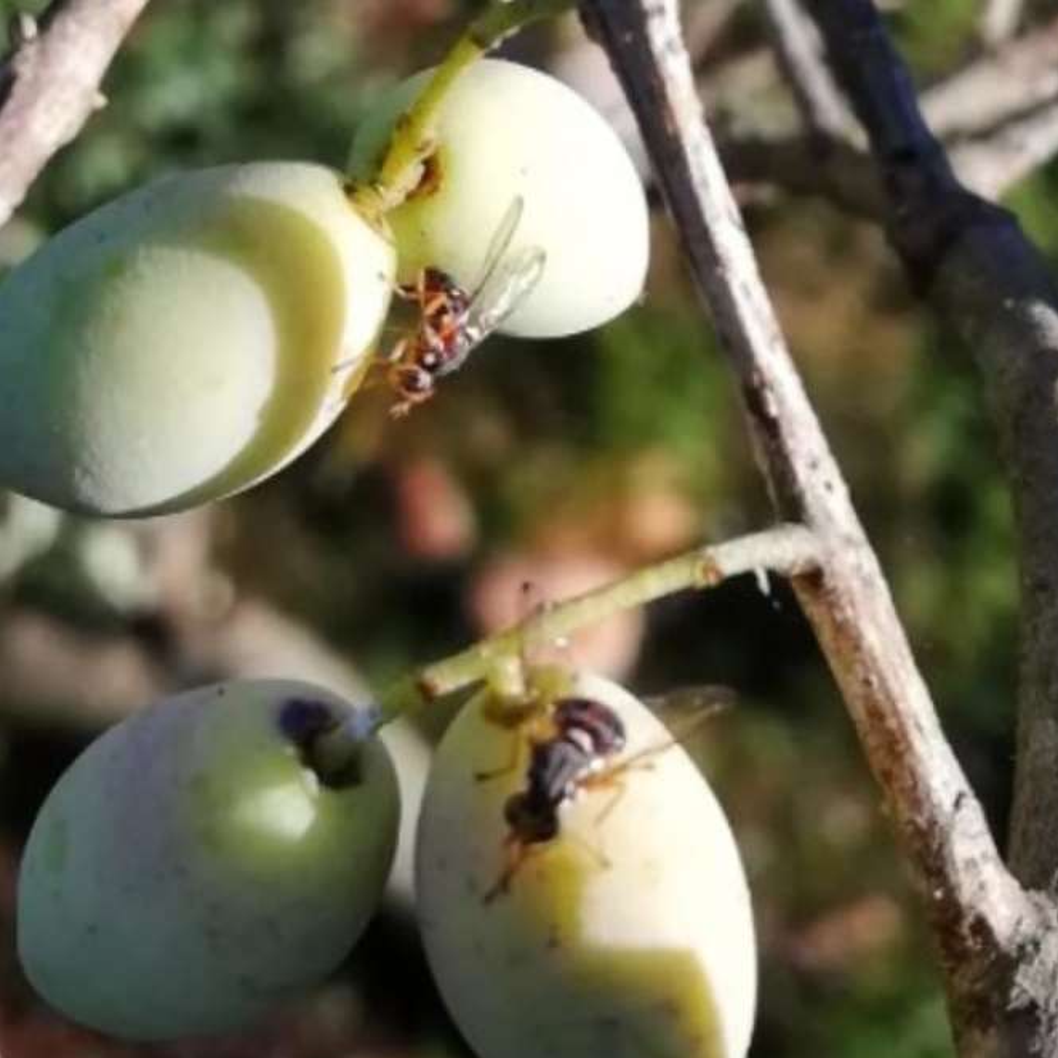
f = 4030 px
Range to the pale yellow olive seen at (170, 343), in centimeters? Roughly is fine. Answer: roughly 15 centimeters
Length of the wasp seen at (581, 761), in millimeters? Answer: roughly 11 millimeters
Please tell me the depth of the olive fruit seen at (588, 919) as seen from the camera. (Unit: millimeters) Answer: roughly 150 millimeters
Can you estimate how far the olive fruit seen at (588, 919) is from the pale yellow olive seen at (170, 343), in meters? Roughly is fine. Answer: roughly 0.03 meters
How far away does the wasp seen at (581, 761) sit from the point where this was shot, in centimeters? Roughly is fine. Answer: roughly 15 centimeters
